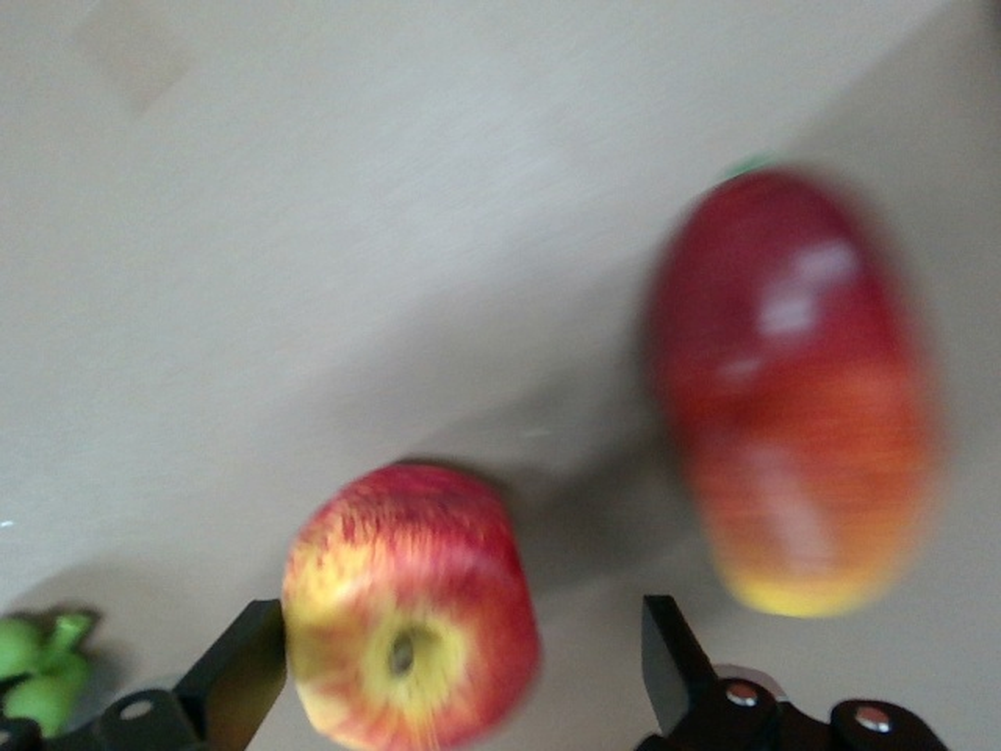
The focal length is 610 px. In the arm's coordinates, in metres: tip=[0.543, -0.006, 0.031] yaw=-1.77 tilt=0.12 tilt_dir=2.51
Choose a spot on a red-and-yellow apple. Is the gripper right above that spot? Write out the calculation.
Red-and-yellow apple: pixel (410, 626)
Going straight down, the gripper lands at: (467, 611)
Error right in the image ≈ -0.012 m
Error up in the image ≈ 0.005 m, ignoring height (the point only appears below the landing spot because of the viewpoint)
Image right, in the arm's axes = (cos(yaw), sin(yaw)) = (cos(-1.77), sin(-1.77)) = (-0.198, -0.980)
Image up, in the arm's axes = (-sin(yaw), cos(yaw)) = (0.980, -0.198)
Move = error right × image right + error up × image up = -0.012 × (-0.198, -0.980) + 0.005 × (0.980, -0.198) = (0.007, 0.011) m
Target = tip + move = (0.543, -0.006) + (0.007, 0.011) = (0.550, 0.005) m
Length of the move = √(0.007² + 0.011²) = 0.013 m
Lined up (within 0.02 m)? 0.013 < 0.02, so yes
